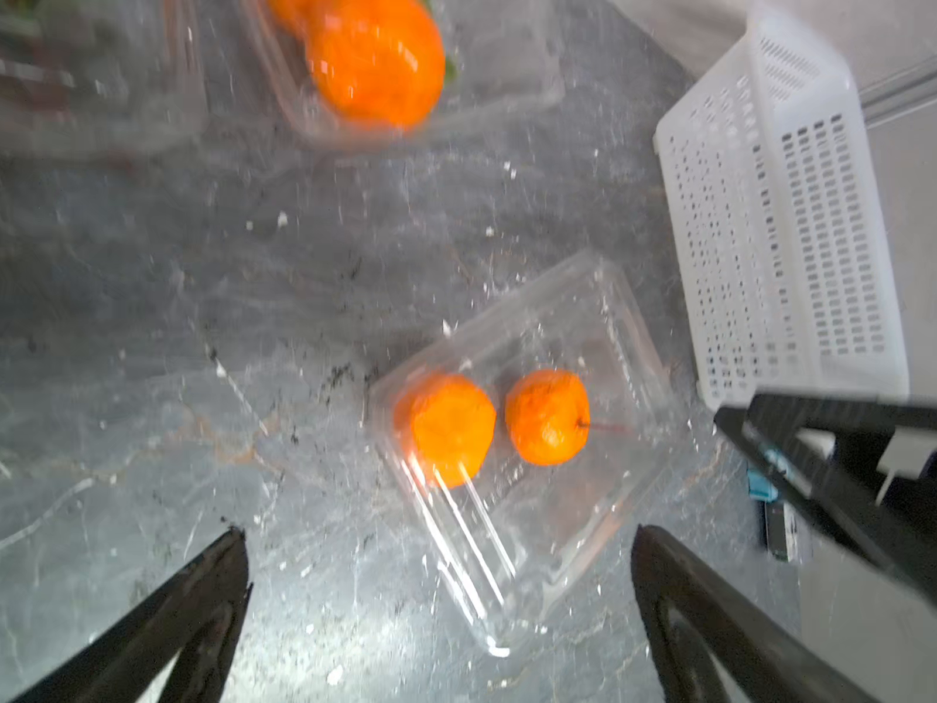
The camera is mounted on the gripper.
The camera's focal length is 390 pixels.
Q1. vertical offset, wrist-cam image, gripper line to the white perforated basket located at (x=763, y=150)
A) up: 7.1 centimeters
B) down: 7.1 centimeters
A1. A) up: 7.1 centimeters

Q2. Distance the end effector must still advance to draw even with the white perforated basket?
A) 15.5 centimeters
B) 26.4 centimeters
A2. B) 26.4 centimeters

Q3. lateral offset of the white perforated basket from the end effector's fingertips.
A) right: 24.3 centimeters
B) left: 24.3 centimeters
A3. A) right: 24.3 centimeters

